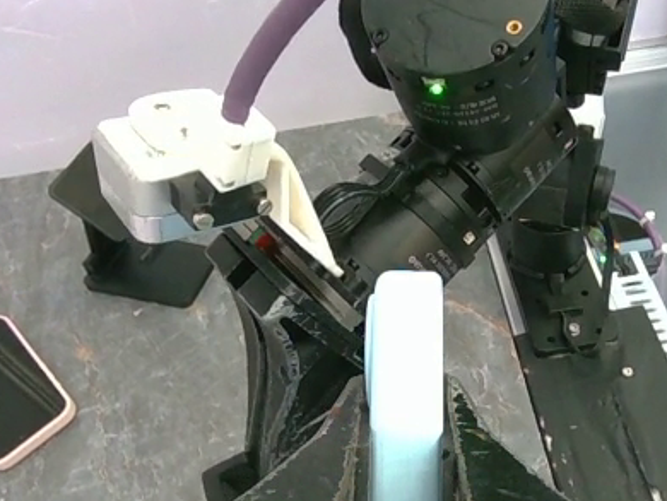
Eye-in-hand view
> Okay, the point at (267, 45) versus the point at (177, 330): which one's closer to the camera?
The point at (267, 45) is nearer the lens.
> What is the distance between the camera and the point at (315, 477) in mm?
The depth is 90 millimetres.
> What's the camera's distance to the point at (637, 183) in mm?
About 626 millimetres.
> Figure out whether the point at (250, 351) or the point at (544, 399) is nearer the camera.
The point at (250, 351), it seems.
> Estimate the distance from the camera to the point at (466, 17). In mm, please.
194 millimetres or so.
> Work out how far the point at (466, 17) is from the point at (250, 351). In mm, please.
It's about 159 millimetres.
